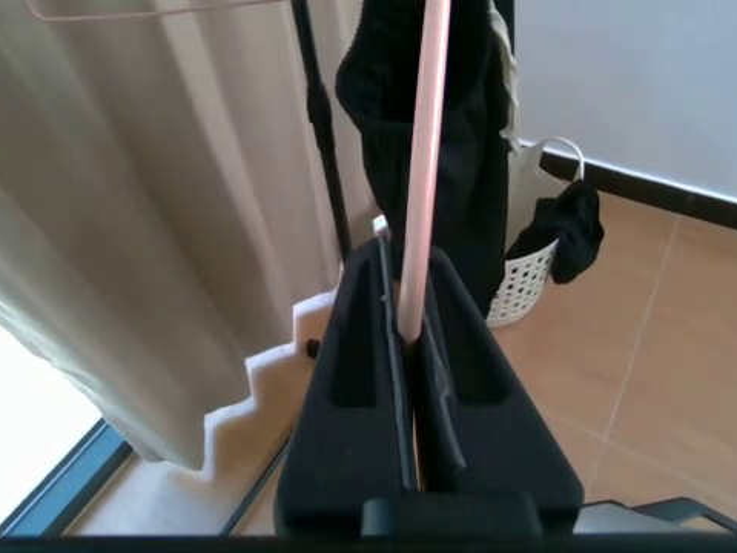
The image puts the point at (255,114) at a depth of 0.95 metres.
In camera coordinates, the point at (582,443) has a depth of 1.12 metres.
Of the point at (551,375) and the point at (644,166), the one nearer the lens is the point at (551,375).
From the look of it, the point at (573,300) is 1.36 metres from the camera.
